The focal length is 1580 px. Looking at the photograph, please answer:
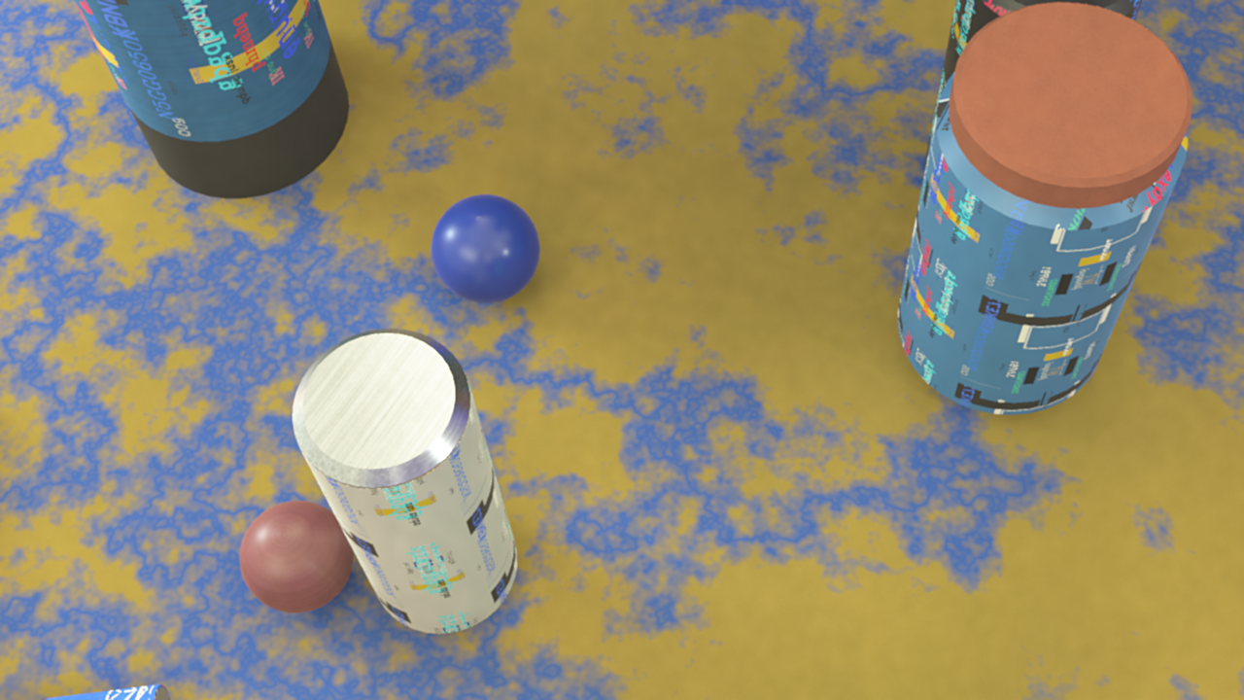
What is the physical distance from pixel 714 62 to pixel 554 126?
0.077m

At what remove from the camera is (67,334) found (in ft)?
2.100

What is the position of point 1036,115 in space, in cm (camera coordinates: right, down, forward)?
(12.6, -7.2, 48.3)

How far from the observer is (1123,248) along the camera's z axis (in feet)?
1.649

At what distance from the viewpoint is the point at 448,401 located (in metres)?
0.464

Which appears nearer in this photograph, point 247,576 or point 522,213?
point 247,576

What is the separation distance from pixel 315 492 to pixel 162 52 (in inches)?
6.83

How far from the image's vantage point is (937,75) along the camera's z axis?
682mm

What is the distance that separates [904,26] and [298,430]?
0.359m

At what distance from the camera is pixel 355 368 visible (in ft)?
1.544

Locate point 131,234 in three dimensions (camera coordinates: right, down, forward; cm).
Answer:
(-20.5, -4.8, 66.3)

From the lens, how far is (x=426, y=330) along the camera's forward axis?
0.632m

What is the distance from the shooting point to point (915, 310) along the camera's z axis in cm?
57.9

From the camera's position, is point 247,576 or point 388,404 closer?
point 388,404

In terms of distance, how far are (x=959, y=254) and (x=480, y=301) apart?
194 millimetres

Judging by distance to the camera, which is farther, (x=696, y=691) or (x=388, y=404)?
(x=696, y=691)

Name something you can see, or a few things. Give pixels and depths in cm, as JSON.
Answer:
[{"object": "can", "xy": [408, 476], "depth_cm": 45.6}]

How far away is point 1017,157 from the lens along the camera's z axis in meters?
0.476
